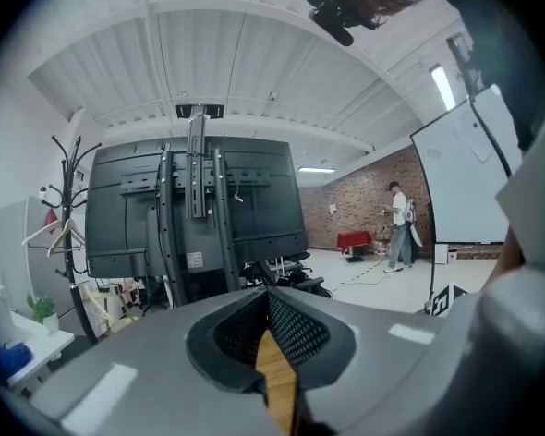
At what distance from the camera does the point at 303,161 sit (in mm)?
3483

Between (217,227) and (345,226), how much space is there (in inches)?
169.67

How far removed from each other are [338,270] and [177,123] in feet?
12.90

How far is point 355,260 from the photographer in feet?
10.34

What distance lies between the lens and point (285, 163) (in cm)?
79.0

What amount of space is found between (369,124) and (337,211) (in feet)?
8.93

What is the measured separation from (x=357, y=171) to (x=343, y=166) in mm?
528

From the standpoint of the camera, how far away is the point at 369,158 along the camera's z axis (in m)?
3.09

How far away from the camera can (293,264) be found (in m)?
3.07

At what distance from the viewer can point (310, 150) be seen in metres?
3.00

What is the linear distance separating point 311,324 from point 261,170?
25.07 inches

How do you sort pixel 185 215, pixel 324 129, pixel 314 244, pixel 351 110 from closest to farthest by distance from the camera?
1. pixel 185 215
2. pixel 351 110
3. pixel 324 129
4. pixel 314 244

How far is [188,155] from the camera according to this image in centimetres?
50.8

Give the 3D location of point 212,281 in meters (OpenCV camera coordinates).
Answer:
(-0.437, 0.466, 0.921)

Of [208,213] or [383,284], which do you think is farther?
[383,284]

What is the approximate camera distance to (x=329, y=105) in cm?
179.2

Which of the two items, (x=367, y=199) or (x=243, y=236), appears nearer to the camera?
(x=243, y=236)

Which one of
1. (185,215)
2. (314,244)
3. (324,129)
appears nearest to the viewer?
(185,215)

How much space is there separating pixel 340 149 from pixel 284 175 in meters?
3.10

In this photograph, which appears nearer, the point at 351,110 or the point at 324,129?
the point at 351,110

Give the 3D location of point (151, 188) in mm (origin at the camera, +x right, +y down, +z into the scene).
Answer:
(-479, -119, 445)

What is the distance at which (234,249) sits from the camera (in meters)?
0.50

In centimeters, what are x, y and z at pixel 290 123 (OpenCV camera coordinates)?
(31.4, -162.4, 212.2)
